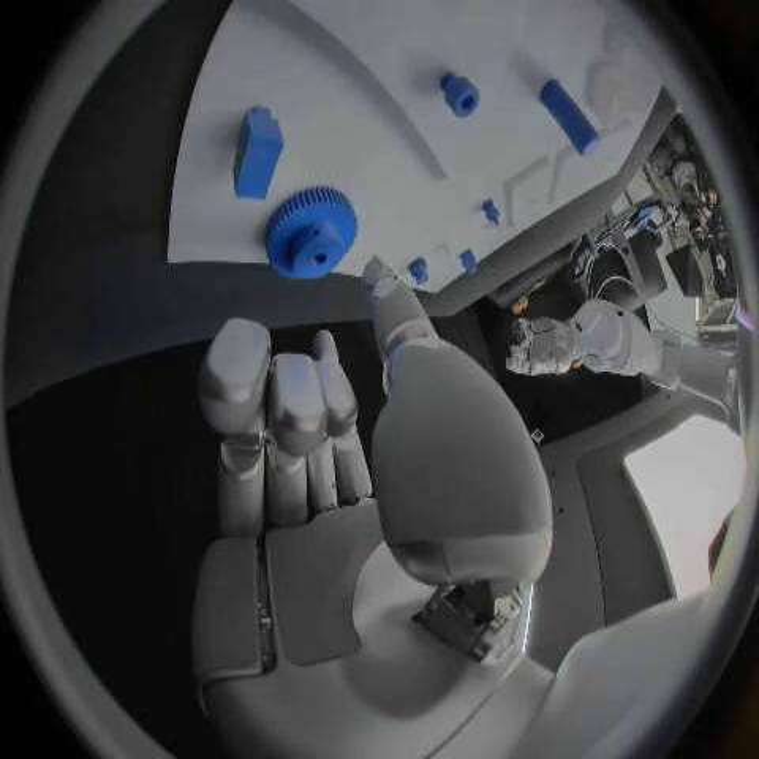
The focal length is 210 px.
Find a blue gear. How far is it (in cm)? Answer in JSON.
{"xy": [312, 230], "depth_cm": 10.7}
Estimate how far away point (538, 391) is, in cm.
235.3
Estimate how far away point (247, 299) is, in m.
0.169
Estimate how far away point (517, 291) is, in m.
1.318
